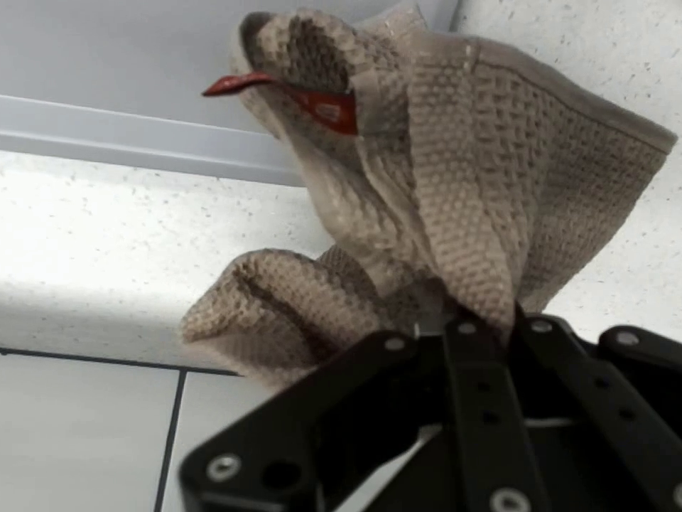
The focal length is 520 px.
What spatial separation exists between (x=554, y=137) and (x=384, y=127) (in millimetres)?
49

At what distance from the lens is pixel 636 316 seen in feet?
1.342

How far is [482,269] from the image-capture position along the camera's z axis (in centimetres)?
13.2

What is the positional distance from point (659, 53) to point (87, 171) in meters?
0.303

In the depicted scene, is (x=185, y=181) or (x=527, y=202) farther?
(x=185, y=181)

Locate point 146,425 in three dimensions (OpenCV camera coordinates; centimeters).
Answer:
(-13.6, 11.9, 37.8)

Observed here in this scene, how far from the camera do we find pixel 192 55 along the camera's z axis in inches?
9.49

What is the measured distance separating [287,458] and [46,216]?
274 millimetres

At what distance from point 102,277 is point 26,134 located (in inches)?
4.49

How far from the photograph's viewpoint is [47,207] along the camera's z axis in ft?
0.985

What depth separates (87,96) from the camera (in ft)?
0.830

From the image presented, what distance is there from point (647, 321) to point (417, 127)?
0.376 meters

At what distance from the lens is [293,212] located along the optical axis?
312 mm

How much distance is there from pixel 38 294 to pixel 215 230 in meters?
0.128

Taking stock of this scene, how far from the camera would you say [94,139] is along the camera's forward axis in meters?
0.256

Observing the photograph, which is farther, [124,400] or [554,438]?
[124,400]

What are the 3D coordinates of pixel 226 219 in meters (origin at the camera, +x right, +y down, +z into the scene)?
(-0.067, -0.022, 0.313)

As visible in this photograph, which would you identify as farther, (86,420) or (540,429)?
(86,420)

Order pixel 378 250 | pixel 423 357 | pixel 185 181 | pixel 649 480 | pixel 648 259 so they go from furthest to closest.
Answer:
pixel 648 259, pixel 185 181, pixel 378 250, pixel 423 357, pixel 649 480

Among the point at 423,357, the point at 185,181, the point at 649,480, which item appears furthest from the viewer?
the point at 185,181

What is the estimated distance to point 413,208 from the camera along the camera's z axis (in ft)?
0.480

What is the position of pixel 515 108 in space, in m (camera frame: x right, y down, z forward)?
(0.047, -0.039, 0.135)

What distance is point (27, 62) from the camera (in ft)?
0.789
